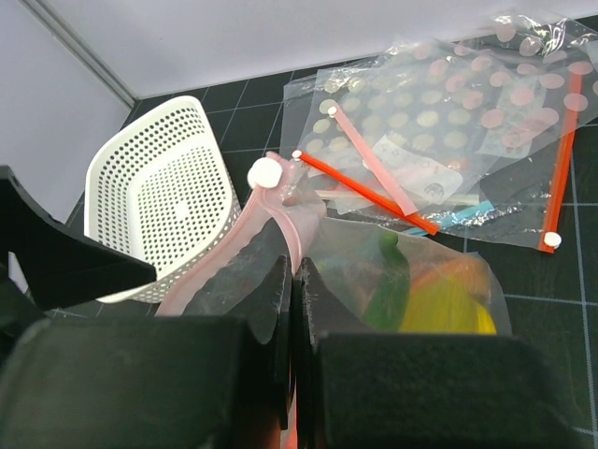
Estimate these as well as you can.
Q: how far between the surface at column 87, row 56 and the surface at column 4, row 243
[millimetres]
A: 771
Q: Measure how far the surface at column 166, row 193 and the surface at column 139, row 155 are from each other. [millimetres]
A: 104
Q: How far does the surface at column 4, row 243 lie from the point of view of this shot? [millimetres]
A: 208
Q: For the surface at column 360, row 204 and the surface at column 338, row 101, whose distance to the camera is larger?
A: surface at column 338, row 101
